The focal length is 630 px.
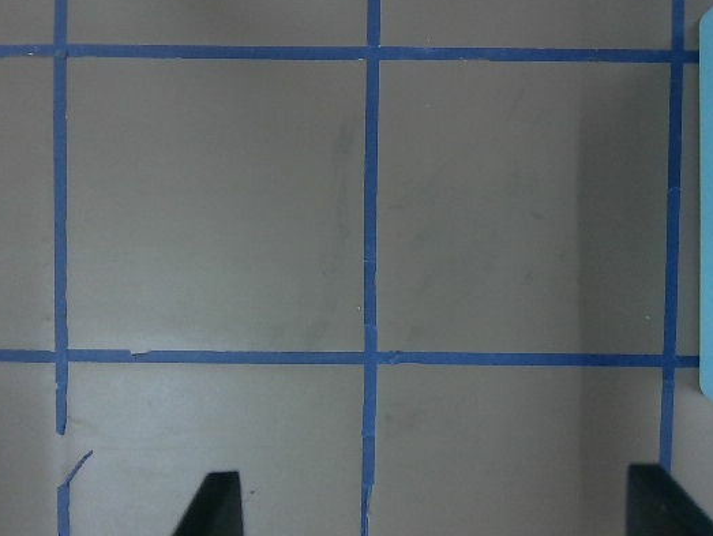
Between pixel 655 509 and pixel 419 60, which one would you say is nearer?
pixel 655 509

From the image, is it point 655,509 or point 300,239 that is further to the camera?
point 300,239

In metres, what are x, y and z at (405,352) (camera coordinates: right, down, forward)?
(0.039, 0.067, 0.507)

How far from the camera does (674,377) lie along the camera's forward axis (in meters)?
0.499

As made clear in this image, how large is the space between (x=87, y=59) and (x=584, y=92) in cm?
38.7

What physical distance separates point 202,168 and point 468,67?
0.222 meters

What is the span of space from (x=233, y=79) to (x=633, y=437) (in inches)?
16.76

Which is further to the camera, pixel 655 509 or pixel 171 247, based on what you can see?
pixel 171 247

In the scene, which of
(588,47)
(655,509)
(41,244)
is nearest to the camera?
(655,509)

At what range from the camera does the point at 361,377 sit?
0.510 m

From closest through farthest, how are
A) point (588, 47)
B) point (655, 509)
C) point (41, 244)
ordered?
point (655, 509) → point (588, 47) → point (41, 244)

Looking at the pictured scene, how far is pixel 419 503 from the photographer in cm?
51.6

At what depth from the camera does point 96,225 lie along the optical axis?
1.670ft

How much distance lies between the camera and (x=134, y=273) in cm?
51.1

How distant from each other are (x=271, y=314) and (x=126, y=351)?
12.0 cm

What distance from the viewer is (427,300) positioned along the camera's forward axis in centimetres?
50.3

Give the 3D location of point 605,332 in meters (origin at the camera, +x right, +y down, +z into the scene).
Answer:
(0.199, 0.051, 0.499)

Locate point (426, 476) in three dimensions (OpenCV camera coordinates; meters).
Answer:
(0.056, 0.168, 0.514)

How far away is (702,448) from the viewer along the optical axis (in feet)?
1.649

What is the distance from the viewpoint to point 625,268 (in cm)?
49.4

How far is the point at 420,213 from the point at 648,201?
179 millimetres

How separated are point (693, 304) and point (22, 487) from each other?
1.837 ft

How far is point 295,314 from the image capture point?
1.668ft
